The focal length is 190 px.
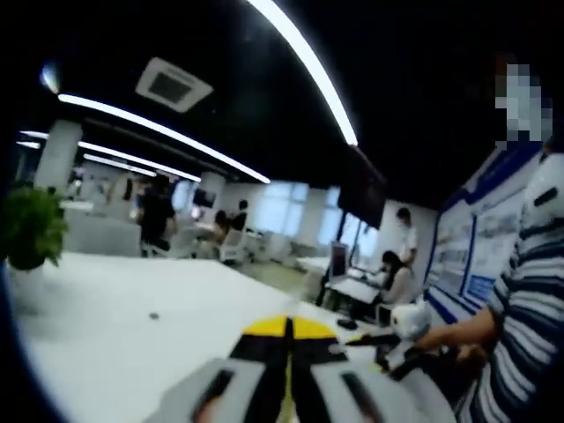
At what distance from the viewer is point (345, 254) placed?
1.128 metres

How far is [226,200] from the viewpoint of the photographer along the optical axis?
6169mm

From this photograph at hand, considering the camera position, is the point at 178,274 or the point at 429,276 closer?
the point at 178,274

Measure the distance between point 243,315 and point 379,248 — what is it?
4.069m

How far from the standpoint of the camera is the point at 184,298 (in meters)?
0.591

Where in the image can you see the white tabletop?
(132,335)

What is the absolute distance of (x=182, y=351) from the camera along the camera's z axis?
32.4 centimetres

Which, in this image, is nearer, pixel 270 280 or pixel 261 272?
pixel 270 280

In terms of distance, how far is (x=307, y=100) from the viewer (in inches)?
79.76

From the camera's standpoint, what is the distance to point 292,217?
511.1 cm

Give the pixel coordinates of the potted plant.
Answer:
[31,229]

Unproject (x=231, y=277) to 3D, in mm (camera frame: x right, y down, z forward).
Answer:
(-336, 272, 1007)

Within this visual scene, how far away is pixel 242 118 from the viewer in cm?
263.2

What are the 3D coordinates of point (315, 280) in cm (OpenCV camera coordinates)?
(33.6, 64.6, 228.5)

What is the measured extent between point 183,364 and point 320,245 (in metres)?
4.383

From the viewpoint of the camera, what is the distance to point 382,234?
4029 millimetres

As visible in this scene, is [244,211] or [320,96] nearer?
[320,96]

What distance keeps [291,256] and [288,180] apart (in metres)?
2.268

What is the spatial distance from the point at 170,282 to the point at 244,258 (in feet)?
11.459
